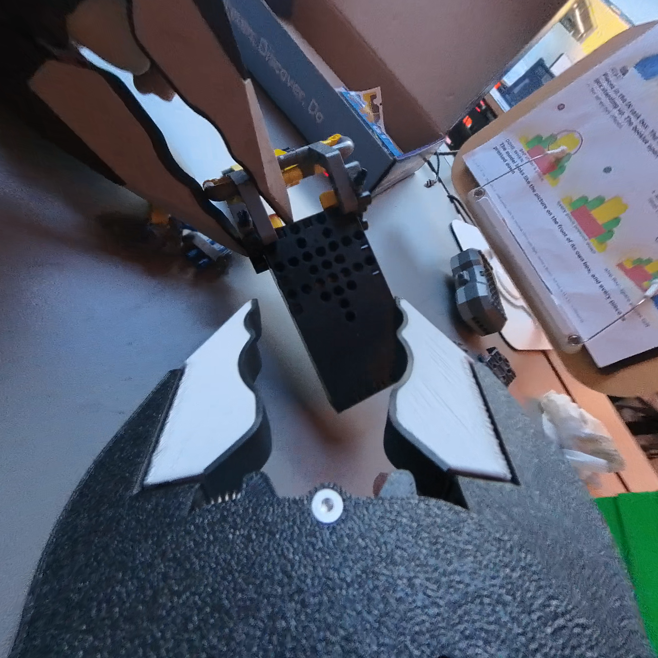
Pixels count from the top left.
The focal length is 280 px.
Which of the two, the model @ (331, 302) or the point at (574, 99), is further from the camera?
The point at (574, 99) sits farther back.
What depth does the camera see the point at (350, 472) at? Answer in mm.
Close to 166 mm.
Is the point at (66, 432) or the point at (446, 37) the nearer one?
The point at (66, 432) is the nearer one.
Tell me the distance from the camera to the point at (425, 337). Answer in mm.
106 mm.
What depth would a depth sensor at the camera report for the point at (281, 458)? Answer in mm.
It's 148 mm away.
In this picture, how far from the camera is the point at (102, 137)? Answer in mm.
Estimated at 117 mm.
